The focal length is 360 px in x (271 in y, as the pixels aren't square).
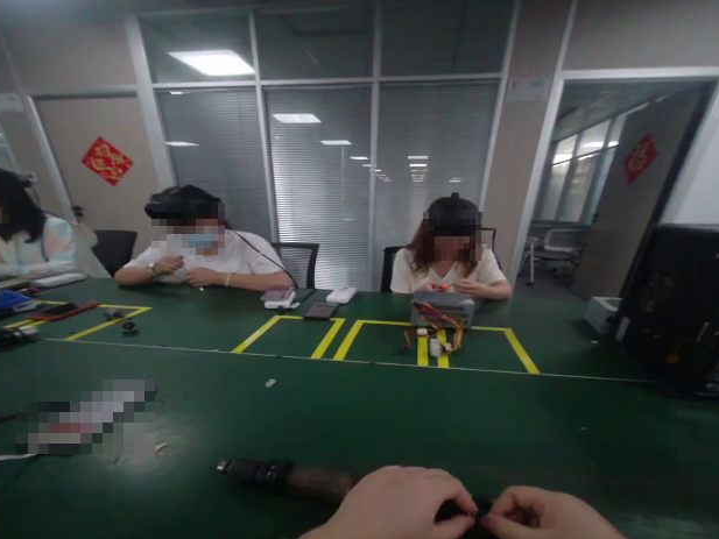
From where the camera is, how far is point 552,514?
26.3 cm

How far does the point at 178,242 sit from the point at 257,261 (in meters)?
0.261

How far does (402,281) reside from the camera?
56.25 inches

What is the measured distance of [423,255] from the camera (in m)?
1.328

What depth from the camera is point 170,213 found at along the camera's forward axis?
3.989 feet

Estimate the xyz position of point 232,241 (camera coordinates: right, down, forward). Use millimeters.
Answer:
(-460, -128, 1358)

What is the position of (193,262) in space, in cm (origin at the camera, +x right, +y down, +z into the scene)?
(-58.5, -2.8, 129.9)

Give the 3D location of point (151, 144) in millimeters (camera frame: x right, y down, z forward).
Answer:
(-1780, -1390, 3397)

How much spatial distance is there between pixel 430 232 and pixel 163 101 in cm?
301.4

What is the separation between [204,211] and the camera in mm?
1288

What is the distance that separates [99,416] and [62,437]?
4.8 centimetres

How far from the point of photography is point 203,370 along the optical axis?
64.8 cm

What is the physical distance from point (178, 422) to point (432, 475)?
38.8 cm

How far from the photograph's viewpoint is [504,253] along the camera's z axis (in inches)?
109.23

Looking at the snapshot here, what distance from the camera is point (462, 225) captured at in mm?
1229

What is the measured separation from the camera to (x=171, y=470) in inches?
14.91
